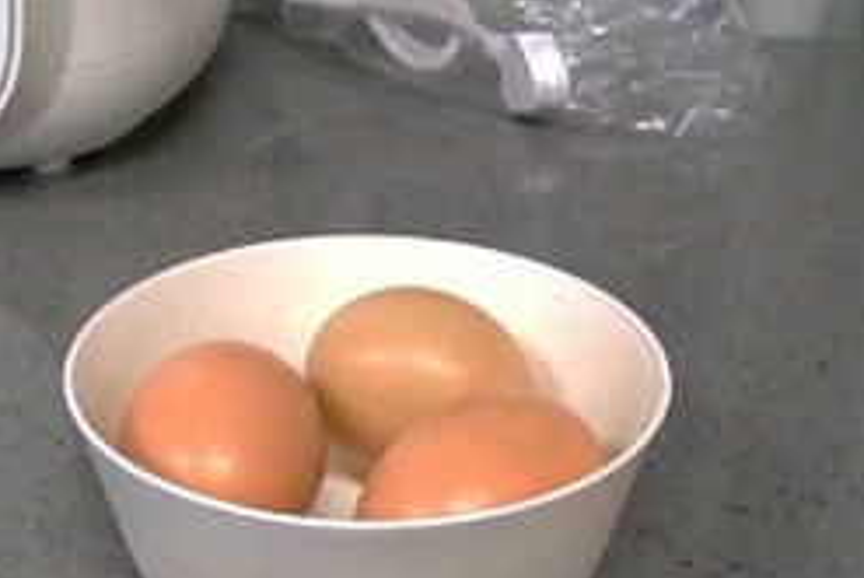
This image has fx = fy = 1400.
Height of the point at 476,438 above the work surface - 4.5 centimeters
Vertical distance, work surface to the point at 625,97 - 1.5 centimeters
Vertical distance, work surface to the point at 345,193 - 0.0 centimeters
